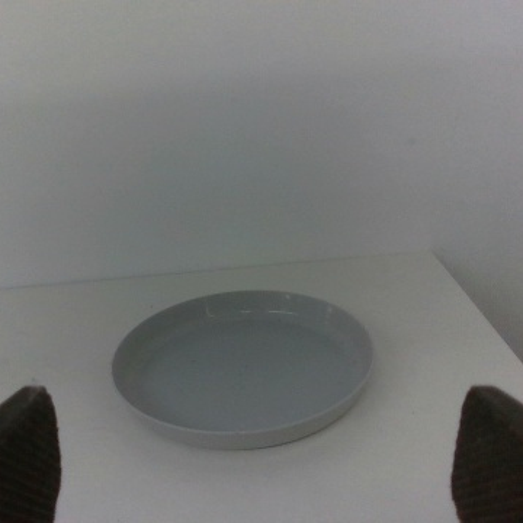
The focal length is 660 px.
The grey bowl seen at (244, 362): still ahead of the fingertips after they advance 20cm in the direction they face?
Yes.
